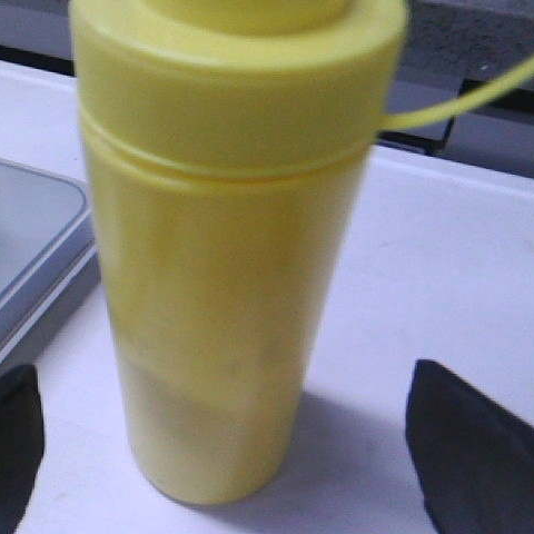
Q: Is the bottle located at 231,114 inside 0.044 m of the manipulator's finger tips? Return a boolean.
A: false
